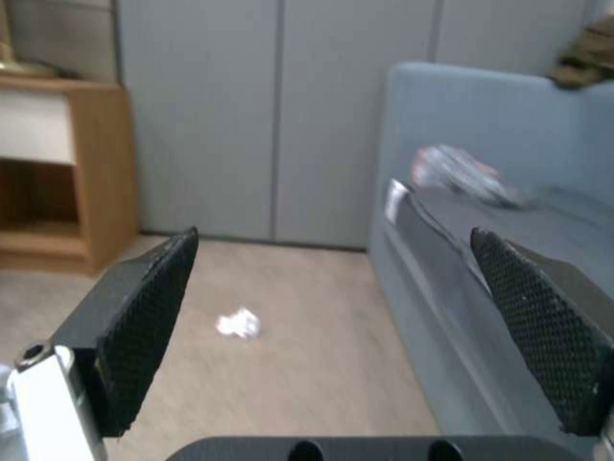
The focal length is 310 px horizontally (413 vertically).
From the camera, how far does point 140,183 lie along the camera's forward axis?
4.498ft

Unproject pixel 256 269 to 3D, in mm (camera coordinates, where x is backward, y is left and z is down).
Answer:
(-1231, 202, 120)

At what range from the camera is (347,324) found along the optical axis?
100.9 cm

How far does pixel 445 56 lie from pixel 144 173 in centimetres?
132.6

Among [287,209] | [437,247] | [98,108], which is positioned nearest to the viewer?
[437,247]

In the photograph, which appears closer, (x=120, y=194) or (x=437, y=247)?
(x=437, y=247)

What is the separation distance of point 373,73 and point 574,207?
2.546ft

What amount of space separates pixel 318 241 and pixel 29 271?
1109mm

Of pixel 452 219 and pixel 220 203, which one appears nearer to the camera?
pixel 452 219

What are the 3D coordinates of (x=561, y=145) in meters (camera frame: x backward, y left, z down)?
(-1.147, -0.944, -0.233)

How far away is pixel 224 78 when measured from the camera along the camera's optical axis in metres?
1.266

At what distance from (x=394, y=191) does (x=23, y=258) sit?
51.13 inches

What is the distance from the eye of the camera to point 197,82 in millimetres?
1267

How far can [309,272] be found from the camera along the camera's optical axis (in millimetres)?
1261

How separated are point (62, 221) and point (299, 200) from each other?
3.226 ft

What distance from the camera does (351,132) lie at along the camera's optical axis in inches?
52.95

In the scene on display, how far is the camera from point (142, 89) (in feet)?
4.152

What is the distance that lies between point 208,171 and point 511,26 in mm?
1333

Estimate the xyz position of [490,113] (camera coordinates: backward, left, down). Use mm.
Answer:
(-1142, -675, -318)

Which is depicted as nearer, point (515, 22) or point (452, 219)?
point (452, 219)

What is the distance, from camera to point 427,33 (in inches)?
49.06

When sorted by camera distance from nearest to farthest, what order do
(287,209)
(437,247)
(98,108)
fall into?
(437,247) → (98,108) → (287,209)

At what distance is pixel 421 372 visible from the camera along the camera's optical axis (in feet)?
2.664
